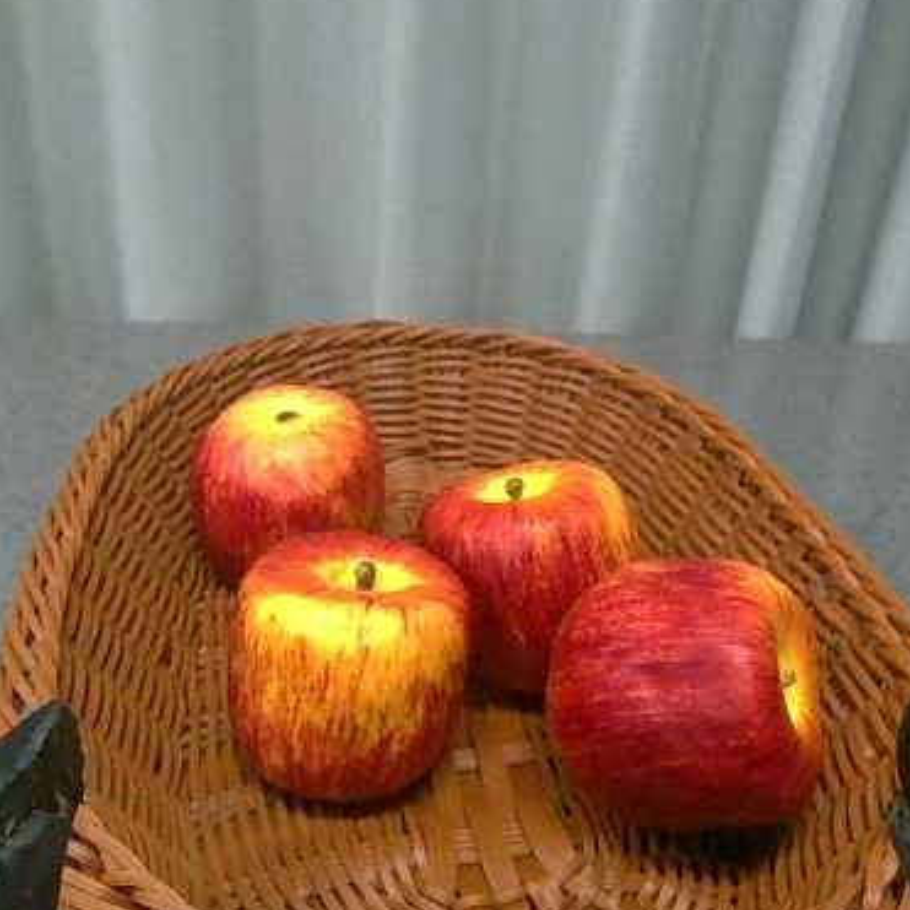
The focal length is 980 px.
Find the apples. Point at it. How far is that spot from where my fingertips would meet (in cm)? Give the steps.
Where the fingertips would meet: pixel (470, 714), depth ≈ 10.2 cm
Apples: pixel (349, 665), depth ≈ 24.4 cm
Forward = object depth − fingertip depth = 24.4 − 10.2 = 14.2 cm
Right of the fingertips ≈ -1.8 cm
Down from the fingertips ≈ 1.8 cm
Distance = √(forward² + right² + down²) = √(14.2² + (-1.8)² + 1.8²) = 14.4 cm
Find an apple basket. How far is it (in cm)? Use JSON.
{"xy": [459, 347], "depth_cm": 44.7}
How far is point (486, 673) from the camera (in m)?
0.305
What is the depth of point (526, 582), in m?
0.283
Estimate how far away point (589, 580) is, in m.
0.281
